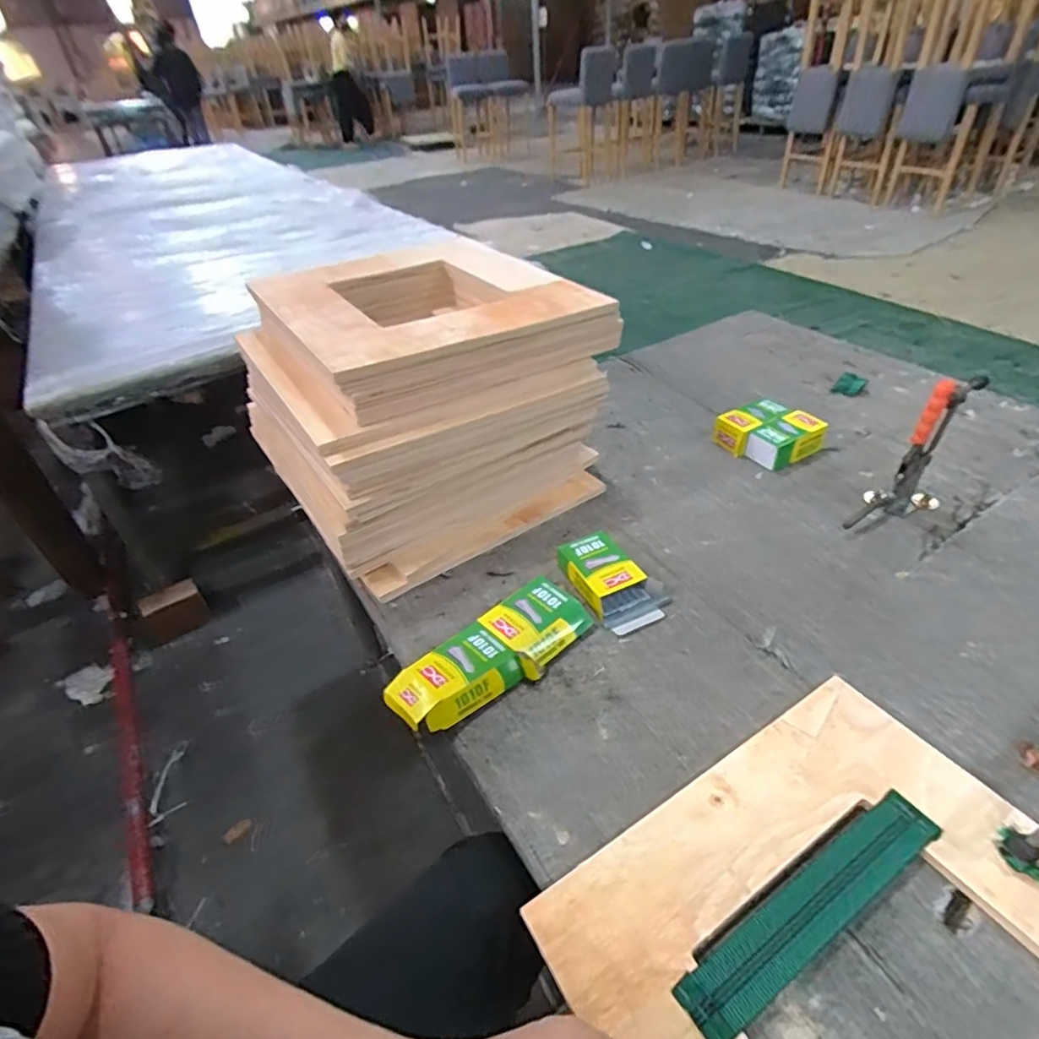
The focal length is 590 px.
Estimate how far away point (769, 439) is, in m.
1.010
